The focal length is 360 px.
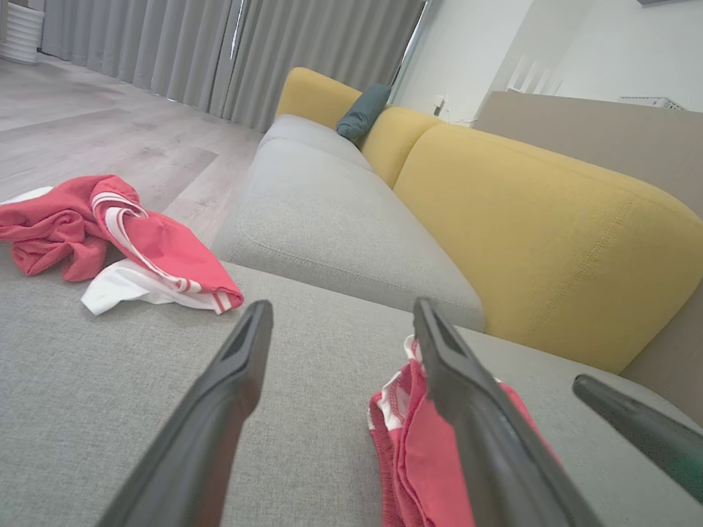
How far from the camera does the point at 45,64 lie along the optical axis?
8.630ft

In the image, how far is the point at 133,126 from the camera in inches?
83.69

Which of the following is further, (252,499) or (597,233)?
(597,233)

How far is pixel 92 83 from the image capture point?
8.956 ft

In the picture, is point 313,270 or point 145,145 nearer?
point 313,270

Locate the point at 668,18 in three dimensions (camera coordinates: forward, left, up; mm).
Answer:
(1293, -1156, 896)

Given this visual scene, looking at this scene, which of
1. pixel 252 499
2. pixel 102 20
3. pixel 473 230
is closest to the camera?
pixel 252 499

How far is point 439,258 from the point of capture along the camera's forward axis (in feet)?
2.850

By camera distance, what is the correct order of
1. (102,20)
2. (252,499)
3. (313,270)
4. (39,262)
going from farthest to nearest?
1. (102,20)
2. (313,270)
3. (39,262)
4. (252,499)

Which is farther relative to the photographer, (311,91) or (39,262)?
(311,91)

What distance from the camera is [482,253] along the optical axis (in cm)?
90.5

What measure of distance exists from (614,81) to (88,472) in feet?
6.360

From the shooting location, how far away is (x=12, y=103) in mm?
1679

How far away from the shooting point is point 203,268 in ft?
1.124

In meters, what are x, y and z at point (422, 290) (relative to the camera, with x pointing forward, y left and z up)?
(0.699, -0.137, -0.054)

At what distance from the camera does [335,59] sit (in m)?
3.440

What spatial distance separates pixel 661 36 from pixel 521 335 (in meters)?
1.371

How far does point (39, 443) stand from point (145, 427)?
53 millimetres

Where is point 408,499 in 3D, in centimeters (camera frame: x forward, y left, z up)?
(20.1, -3.3, -13.7)

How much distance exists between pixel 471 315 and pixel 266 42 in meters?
3.475

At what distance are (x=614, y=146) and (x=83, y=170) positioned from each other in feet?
5.996

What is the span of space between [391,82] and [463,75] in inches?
63.58

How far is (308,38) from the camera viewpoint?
333.0cm
